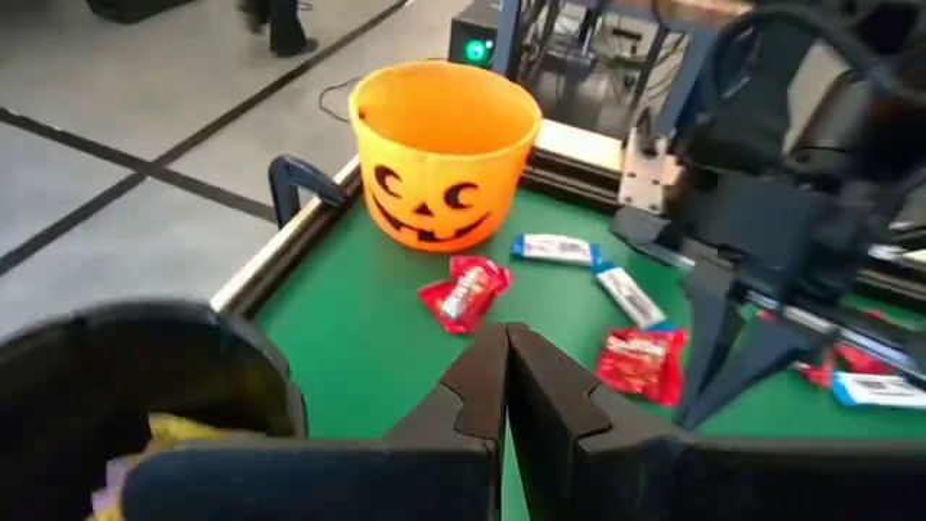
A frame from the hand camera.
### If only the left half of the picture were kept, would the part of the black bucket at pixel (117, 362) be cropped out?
No.

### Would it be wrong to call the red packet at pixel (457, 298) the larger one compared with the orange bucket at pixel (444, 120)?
Yes.

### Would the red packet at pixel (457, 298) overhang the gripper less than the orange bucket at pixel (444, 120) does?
Yes.

